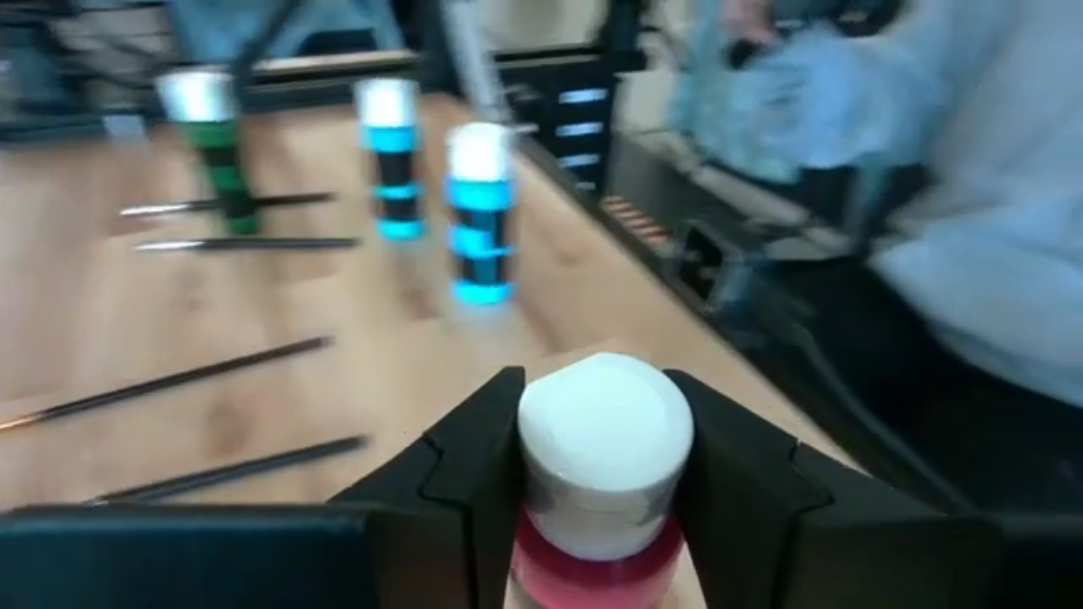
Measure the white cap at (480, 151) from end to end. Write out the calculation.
True size ~ 3.3 cm
Endpoints: (449, 151), (513, 151)
Size in pixels = 513 - 449 = 64 px
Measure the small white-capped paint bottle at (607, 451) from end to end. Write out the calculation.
True size ~ 3.3 cm
Endpoints: (599, 354), (617, 559)
Size in pixels = sqrt((617 - 599)**2 + (559 - 354)**2) = 206 px
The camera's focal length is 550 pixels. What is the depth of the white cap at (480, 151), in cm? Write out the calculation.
Depth = focal length * true size / size in pixels = 550 * 3.3 / 64 = 28.4 cm
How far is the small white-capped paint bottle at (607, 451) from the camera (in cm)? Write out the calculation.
Depth = focal length * true size / size in pixels = 550 * 3.3 / 206 = 8.8 cm
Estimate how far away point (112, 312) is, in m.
0.30
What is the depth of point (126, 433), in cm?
24.1
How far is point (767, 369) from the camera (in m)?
0.29
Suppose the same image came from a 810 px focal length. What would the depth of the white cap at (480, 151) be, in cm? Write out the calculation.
Depth = focal length * true size / size in pixels = 810 * 3.3 / 64 = 41.8 cm
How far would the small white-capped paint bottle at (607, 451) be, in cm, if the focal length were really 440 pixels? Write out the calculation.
Depth = focal length * true size / size in pixels = 440 * 3.3 / 206 = 7.0 cm
